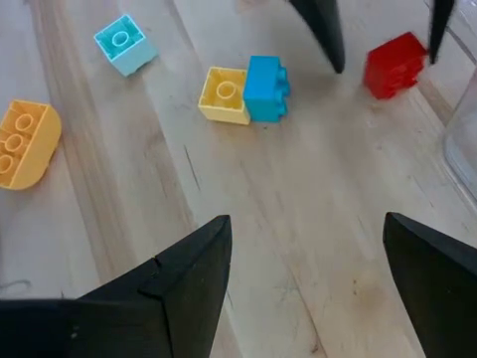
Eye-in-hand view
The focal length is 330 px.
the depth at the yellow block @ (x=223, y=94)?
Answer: ~21.9 centimeters.
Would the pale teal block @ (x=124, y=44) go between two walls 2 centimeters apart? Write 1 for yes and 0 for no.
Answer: 0
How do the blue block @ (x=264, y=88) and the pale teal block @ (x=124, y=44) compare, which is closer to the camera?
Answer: The blue block.
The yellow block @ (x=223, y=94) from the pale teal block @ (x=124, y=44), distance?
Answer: ~9.2 centimeters.
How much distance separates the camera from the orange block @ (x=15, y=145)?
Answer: ~22.9 centimeters.
